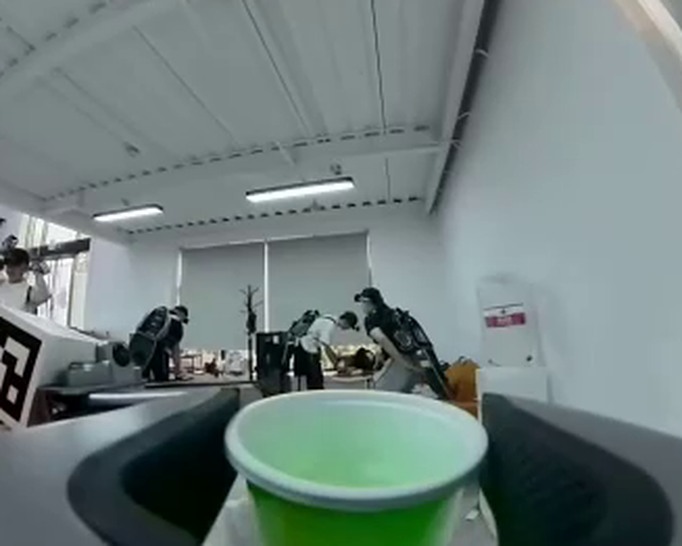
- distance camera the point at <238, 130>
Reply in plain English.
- It's roughly 9.0 feet from the lens.
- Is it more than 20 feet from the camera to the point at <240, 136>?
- No
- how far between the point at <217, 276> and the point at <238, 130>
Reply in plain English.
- Estimated: 9.6 feet.
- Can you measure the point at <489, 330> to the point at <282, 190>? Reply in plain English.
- The distance is about 8.4 feet.
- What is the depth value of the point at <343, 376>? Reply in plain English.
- Depth: 14.6 feet.
